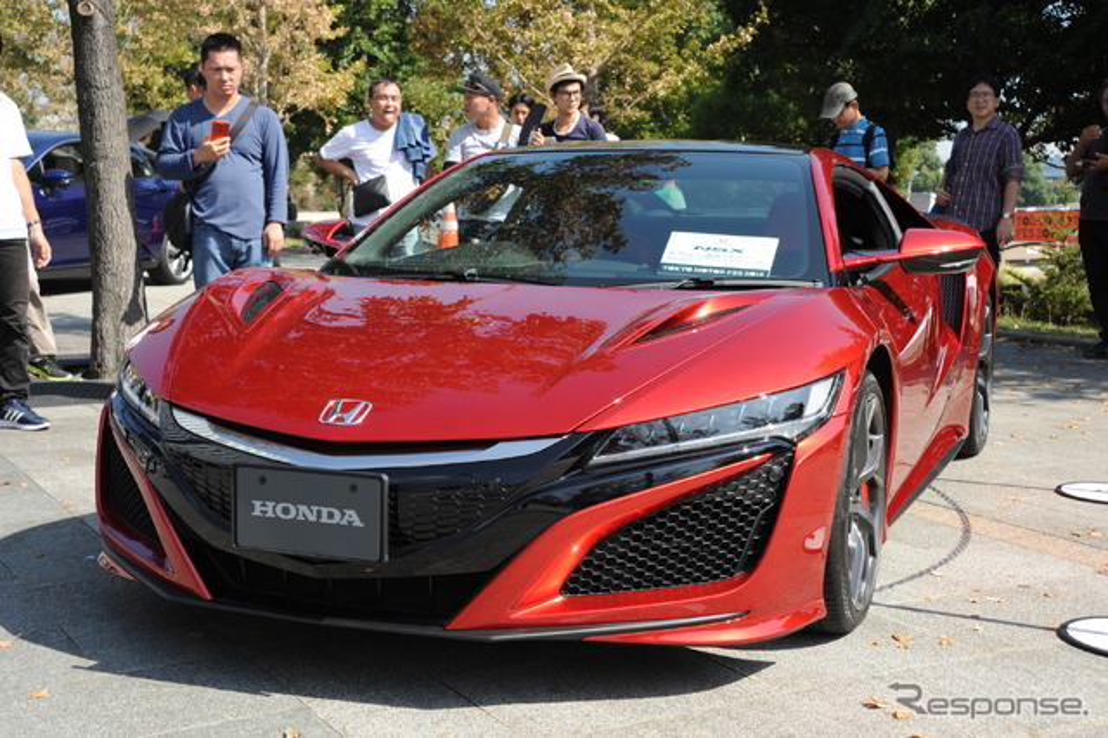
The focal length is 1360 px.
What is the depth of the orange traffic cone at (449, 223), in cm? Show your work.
Edge pixels: (448, 204), (447, 247)
True span ≈ 14.6 cm
Span in the image = √((448 − 447)² + (247 − 204)²) = 43 px
Depth = focal length × true span ÷ span in the image = 1360 × 14.6 ÷ 43 = 461.8 cm
